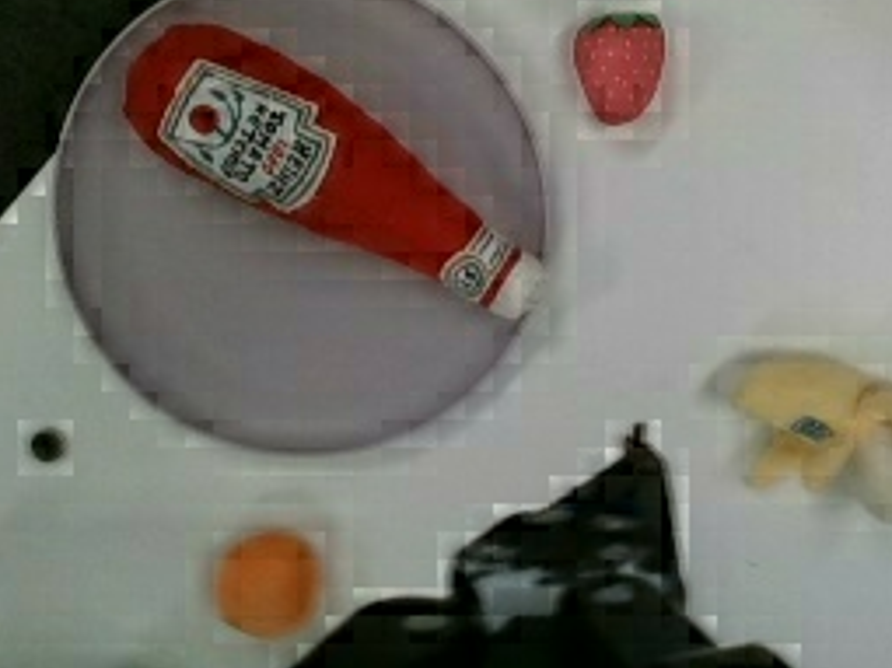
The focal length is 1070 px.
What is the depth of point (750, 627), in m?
0.570
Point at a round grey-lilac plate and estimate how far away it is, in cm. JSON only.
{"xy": [288, 361], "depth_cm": 57.7}
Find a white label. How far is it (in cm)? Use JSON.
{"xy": [274, 148], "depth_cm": 51.8}
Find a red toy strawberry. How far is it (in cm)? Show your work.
Position in the image: (620, 64)
Opposite edges: (620, 15), (620, 124)
Apparent size = 124 - 15 = 109 px
Real size ≈ 5.5 cm
Depth = focal length * real size / apparent size = 1070 * 5.5 / 109 = 54.0 cm
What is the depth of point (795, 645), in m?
0.570
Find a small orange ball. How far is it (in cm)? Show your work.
Position in the image: (271, 582)
Opposite edges: (211, 582), (327, 582)
Apparent size = 327 - 211 = 116 px
Real size ≈ 5.9 cm
Depth = focal length * real size / apparent size = 1070 * 5.9 / 116 = 54.4 cm
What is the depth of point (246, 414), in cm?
57.5
